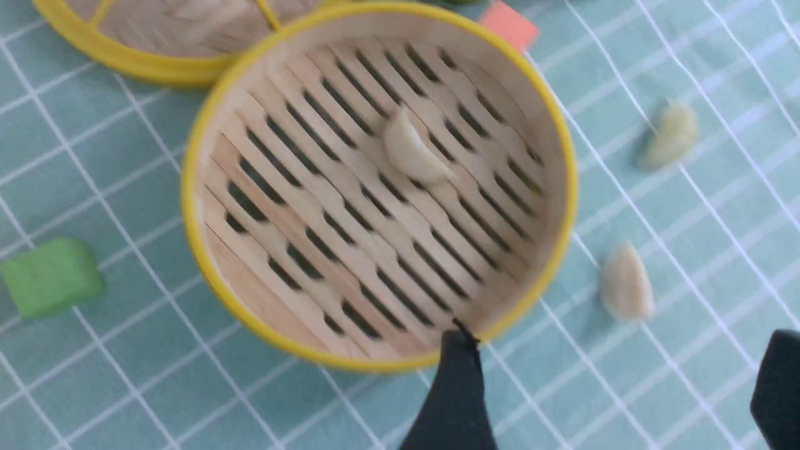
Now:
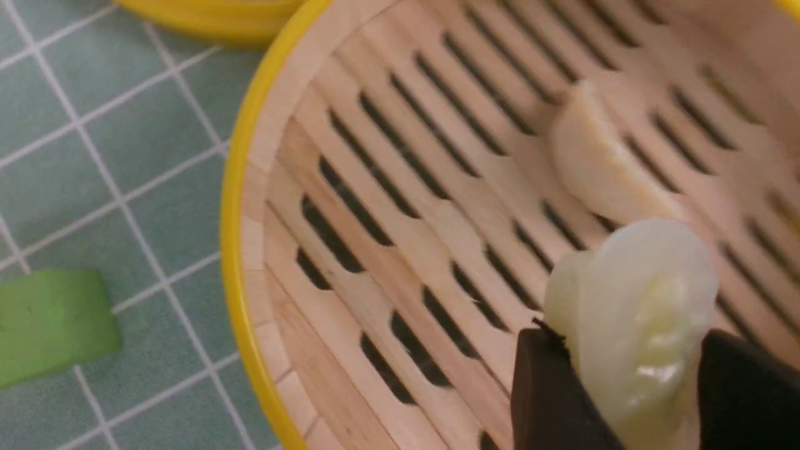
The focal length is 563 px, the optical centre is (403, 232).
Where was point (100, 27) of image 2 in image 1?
[83, 77]
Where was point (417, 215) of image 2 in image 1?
[302, 186]
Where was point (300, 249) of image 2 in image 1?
[227, 212]
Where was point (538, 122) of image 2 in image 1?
[377, 128]
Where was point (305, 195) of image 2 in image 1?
[229, 180]
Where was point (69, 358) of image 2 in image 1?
[78, 287]
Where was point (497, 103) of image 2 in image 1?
[349, 117]
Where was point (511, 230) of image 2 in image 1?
[360, 191]
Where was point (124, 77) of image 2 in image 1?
[98, 112]
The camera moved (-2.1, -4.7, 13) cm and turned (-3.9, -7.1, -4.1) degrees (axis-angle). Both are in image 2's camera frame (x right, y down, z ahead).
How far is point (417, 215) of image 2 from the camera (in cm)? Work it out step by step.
Match in image 1: (302, 186)
Lens distortion: small
Without the rotation = (302, 186) rotated by (3.9, 7.1, 4.1) degrees = (377, 143)
Shift in y = 143 − 215 = -72 px
Pixels from centre = 143 − 232 = -89 px
Depth = (focal length × move down − pixels from centre × move ahead) / shift = (563 × (-4.7) − (-89) × 13) / (-72) = (-2646.1 − (-1157)) / (-72) = -1489.1 / (-72) = 20.7 cm
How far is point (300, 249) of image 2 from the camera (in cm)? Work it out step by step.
Match in image 1: (227, 212)
Lens distortion: small
Without the rotation = (227, 212) rotated by (3.9, 7.1, 4.1) degrees = (303, 165)
Shift in y = 165 − 249 = -84 px
Pixels from centre = 165 − 232 = -67 px
Depth = (focal length × move down − pixels from centre × move ahead) / shift = (563 × (-4.7) − (-67) × 13) / (-84) = (-2646.1 − (-871)) / (-84) = -1775.1 / (-84) = 21.1 cm
